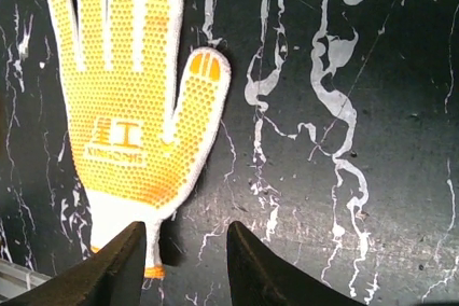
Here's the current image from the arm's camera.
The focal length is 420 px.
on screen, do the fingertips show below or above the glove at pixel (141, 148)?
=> Below.
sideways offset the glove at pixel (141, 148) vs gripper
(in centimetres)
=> Left: 3.4 centimetres.
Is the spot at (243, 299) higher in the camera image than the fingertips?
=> No.
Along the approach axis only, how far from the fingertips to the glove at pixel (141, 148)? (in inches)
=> Around 4.9 inches.
